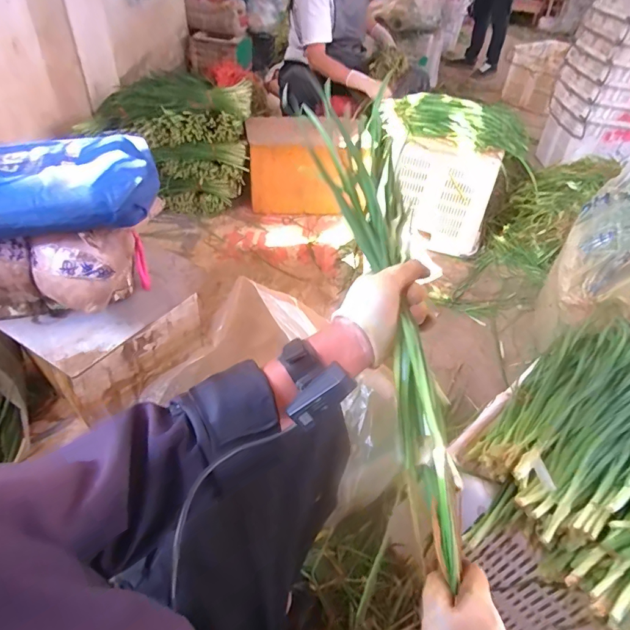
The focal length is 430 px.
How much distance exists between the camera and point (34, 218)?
0.73 metres

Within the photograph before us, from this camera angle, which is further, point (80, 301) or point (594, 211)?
point (594, 211)

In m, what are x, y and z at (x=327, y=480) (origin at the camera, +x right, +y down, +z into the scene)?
(0.017, 0.228, 0.586)

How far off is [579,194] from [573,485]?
5.760 ft

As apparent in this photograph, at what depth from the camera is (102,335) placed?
0.88 m

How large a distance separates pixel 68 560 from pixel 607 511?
572 millimetres

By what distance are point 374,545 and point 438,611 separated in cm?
53.4

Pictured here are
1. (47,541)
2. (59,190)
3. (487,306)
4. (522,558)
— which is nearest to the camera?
(47,541)

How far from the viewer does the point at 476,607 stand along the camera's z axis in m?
0.36

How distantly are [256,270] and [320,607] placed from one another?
1103 mm

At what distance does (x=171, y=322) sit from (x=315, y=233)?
92.2 centimetres

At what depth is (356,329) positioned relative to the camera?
0.44 metres

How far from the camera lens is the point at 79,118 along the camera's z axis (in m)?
1.77

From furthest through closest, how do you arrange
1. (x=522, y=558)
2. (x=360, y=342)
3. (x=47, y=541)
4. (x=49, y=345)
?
(x=49, y=345), (x=522, y=558), (x=360, y=342), (x=47, y=541)

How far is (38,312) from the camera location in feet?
2.95

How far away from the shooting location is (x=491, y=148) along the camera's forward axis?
172.6 centimetres

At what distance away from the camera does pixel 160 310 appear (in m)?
0.95

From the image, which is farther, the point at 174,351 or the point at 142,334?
the point at 174,351

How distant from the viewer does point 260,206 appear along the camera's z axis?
184.4 centimetres

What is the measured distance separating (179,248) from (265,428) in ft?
4.52

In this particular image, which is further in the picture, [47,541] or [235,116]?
[235,116]

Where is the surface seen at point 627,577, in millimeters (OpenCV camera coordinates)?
(345, 290, 470)

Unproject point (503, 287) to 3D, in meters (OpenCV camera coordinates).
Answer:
(0.739, -0.109, 1.669)
